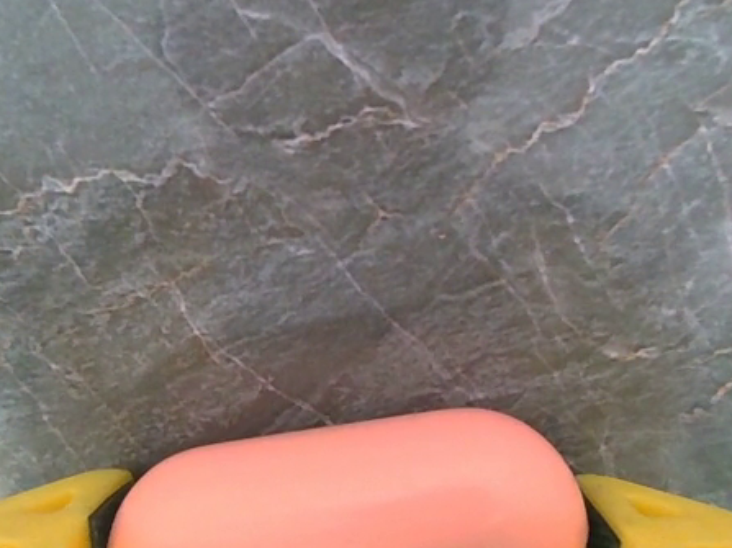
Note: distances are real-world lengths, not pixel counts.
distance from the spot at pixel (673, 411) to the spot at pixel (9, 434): 0.09 metres
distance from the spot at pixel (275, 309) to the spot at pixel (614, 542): 0.05 metres
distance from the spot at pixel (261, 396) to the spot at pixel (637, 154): 0.06 metres
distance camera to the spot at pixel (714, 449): 0.09 metres
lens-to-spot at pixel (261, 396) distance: 0.09 metres
